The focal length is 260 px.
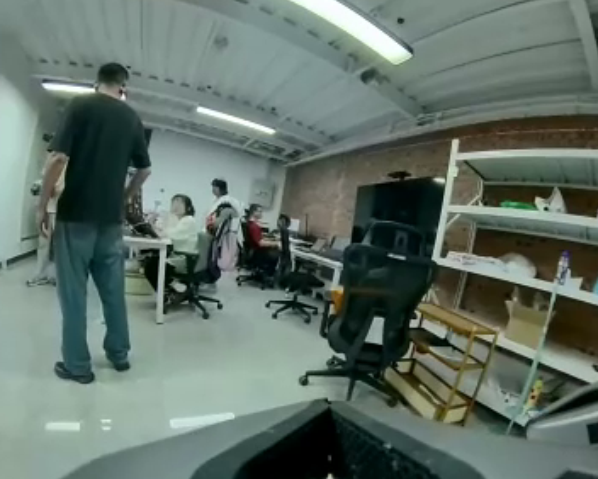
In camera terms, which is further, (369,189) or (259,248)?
(259,248)

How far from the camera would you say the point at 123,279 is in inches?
53.21

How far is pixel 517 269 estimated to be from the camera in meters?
1.454

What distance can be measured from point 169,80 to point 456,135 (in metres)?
3.777

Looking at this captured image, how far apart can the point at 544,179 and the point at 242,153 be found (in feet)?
15.817

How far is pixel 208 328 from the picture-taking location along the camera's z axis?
87.52 inches

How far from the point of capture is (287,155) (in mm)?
5350

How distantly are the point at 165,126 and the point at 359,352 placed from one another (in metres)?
4.848

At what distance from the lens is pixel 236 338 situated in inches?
83.34

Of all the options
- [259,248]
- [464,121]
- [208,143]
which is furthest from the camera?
[208,143]

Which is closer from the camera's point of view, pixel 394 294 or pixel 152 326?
pixel 394 294

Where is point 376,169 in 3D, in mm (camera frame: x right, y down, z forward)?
(1057, -1000, 3443)

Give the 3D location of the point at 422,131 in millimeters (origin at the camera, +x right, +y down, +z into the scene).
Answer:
(1415, -1308, 2746)

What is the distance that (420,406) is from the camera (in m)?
1.257

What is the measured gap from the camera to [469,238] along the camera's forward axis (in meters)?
2.103

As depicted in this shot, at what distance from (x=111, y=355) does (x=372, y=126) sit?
163.91 inches

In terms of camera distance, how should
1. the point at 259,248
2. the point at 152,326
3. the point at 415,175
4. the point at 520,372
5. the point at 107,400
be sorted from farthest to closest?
1. the point at 259,248
2. the point at 415,175
3. the point at 152,326
4. the point at 520,372
5. the point at 107,400

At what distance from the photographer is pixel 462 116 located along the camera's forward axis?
226.2 centimetres

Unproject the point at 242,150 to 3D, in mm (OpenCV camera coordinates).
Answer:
(-1143, -1795, 5063)

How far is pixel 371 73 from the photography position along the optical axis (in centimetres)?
203.9

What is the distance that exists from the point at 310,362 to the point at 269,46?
10.064 feet

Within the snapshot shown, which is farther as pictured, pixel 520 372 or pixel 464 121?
pixel 464 121

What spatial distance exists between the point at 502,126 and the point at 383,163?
157.8 cm
